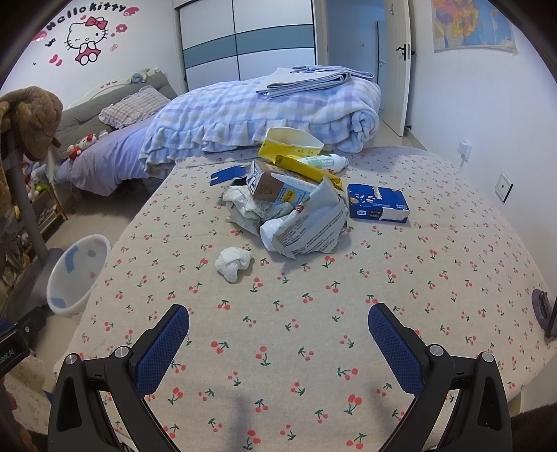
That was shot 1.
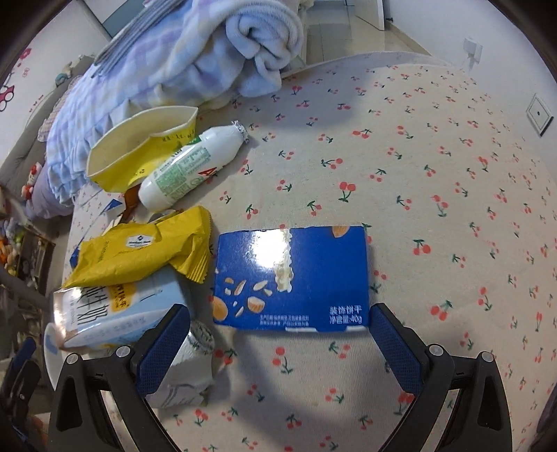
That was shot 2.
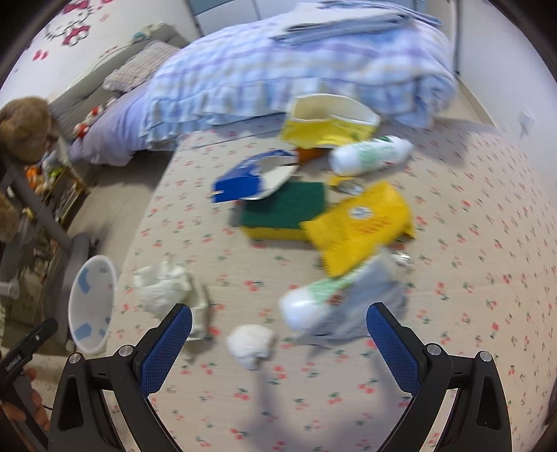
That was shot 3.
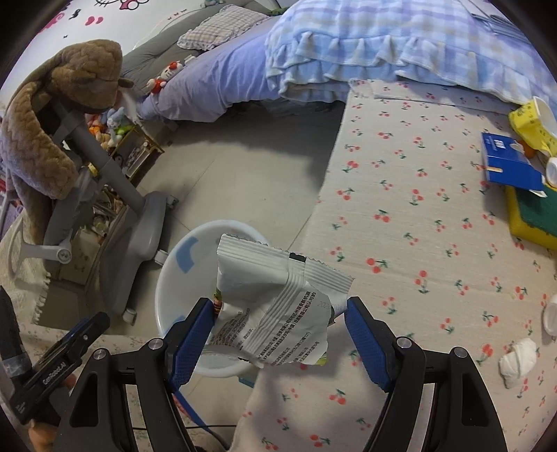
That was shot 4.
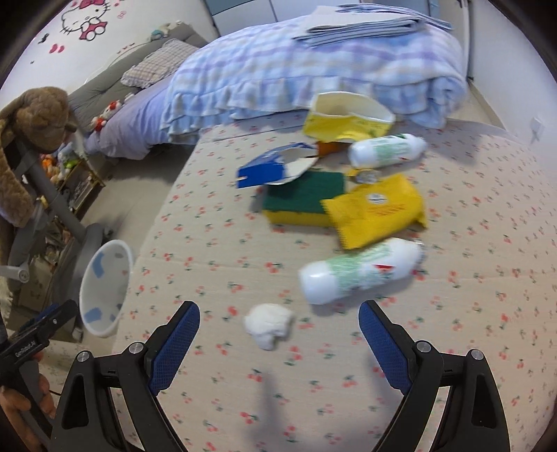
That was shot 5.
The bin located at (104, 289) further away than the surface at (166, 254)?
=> yes
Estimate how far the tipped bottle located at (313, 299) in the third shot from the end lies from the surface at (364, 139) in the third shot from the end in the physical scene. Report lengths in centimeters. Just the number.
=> 22.7
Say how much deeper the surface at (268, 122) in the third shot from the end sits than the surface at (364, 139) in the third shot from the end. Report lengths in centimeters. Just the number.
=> 6.8
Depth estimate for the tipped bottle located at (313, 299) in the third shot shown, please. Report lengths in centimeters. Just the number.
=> 15.9
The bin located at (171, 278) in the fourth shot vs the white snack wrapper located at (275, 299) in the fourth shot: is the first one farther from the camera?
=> yes
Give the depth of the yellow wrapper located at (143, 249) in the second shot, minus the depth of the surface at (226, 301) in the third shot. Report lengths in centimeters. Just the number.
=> -8.9
